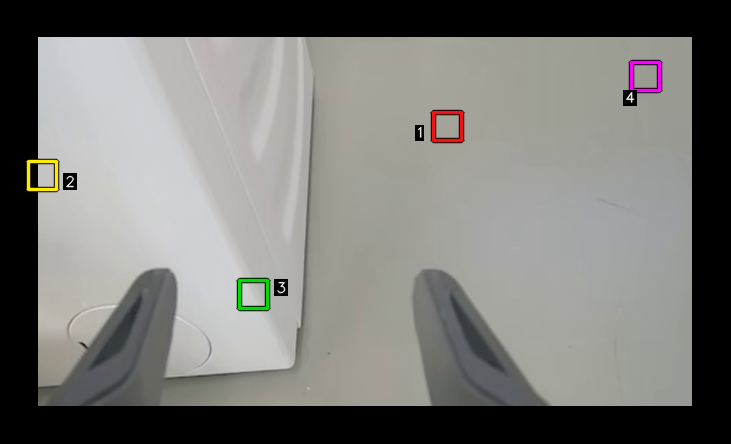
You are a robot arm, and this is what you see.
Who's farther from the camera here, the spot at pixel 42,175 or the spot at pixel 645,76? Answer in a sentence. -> The more distant is the spot at pixel 645,76.
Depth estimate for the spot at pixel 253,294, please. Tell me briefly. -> Roughly 37.8 cm.
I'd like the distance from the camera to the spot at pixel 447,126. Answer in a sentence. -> That's 62.5 cm.
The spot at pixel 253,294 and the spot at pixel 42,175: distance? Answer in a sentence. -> I get 14.7 cm.
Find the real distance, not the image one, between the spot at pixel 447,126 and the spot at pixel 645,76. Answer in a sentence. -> It comes to 19.5 cm.
